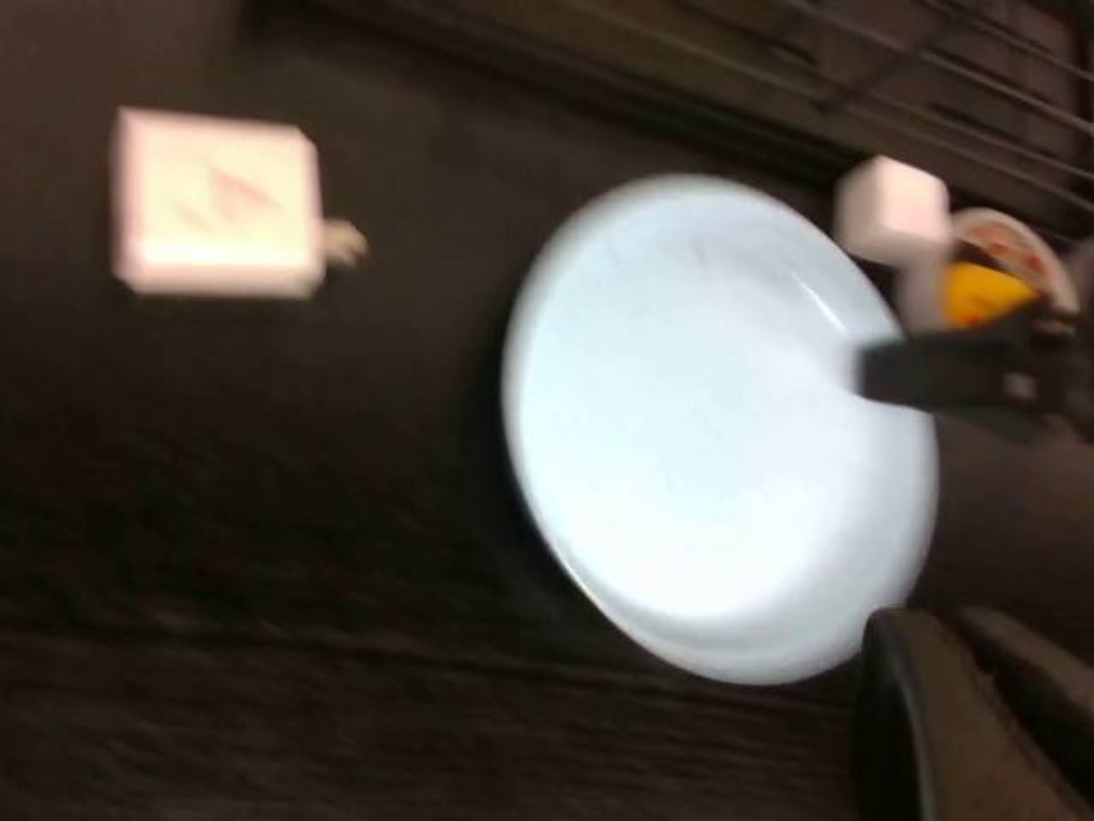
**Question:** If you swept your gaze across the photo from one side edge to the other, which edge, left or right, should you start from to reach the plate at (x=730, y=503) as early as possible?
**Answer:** right

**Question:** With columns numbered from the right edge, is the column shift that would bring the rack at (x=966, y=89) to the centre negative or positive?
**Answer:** positive

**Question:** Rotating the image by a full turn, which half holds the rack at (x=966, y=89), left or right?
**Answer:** right

